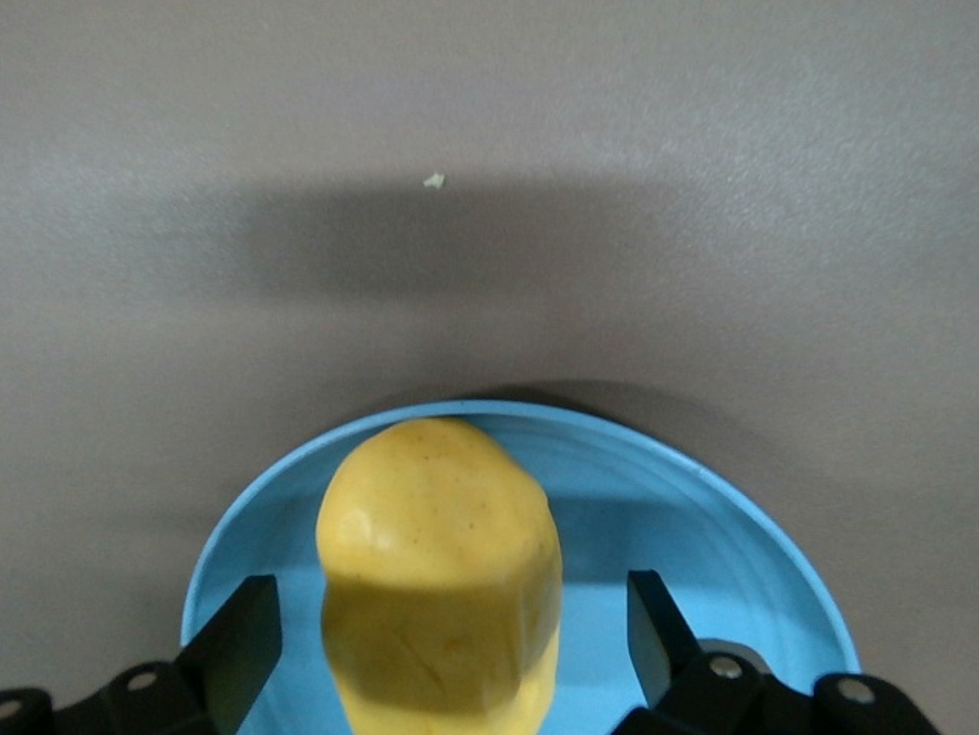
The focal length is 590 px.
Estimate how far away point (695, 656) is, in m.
0.111
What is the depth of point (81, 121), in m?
0.171
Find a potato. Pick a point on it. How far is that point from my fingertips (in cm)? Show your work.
Where the fingertips would meet: pixel (454, 585), depth ≈ 16.4 cm
Potato: pixel (441, 567), depth ≈ 12.6 cm
Ahead = object depth - fingertip depth = 12.6 - 16.4 = -3.8 cm
Right of the fingertips ≈ 0.0 cm
Down from the fingertips ≈ -1.8 cm
Total distance = √(ahead² + right² + down²) = √((-3.8)² + 0.0² + (-1.8)²) = 4.2 cm
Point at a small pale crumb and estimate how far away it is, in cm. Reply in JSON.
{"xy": [435, 181], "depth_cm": 15.9}
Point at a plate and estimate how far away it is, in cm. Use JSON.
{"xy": [721, 538], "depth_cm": 16.1}
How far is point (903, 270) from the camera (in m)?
0.146
